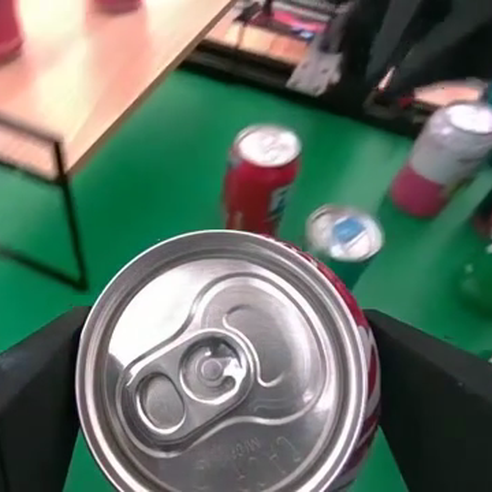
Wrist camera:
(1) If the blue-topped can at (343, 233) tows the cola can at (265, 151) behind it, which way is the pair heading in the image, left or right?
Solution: Right
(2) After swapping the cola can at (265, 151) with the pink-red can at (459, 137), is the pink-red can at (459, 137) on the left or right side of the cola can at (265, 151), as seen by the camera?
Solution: Left
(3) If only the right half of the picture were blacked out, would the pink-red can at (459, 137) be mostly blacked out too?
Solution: Yes
